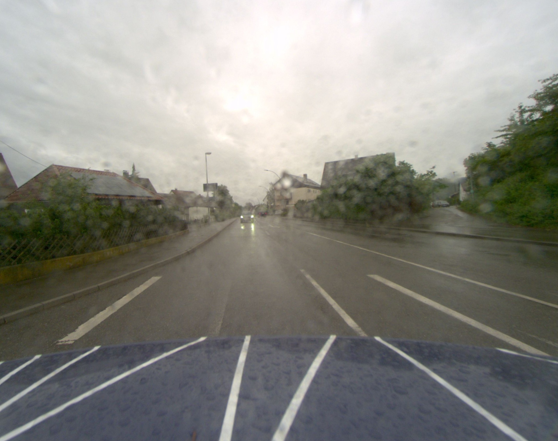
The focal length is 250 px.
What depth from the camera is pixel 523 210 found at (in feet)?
46.6

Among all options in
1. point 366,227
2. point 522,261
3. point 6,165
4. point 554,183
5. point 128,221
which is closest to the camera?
point 522,261

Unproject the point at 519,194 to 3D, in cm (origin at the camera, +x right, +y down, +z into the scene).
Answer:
(1380, -157, 1648)

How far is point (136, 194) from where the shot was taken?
57.2 feet

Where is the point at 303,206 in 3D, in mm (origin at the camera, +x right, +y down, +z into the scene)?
(3442, -2195, 38742)

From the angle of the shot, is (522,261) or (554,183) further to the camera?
(554,183)

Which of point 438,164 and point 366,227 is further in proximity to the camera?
point 438,164

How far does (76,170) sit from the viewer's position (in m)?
16.4

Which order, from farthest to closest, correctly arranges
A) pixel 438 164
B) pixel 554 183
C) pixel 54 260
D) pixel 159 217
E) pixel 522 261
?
pixel 438 164
pixel 554 183
pixel 159 217
pixel 522 261
pixel 54 260

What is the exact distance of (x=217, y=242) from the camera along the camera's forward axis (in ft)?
42.6

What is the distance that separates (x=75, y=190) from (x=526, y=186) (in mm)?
24177

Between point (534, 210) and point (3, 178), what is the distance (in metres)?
38.6

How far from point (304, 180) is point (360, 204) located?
49.9 meters

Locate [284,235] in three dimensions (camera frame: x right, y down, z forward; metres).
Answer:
(0.23, 0.89, 15.19)

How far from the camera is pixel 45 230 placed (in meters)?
5.71

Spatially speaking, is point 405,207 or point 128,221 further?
point 405,207

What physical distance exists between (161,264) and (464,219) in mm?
19666

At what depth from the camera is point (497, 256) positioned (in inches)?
333

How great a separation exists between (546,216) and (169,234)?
17422 mm

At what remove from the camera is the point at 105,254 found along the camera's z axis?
24.3ft

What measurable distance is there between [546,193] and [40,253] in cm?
2121

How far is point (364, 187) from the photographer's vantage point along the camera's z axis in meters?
21.8

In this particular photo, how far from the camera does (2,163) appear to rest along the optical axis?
21.2 m
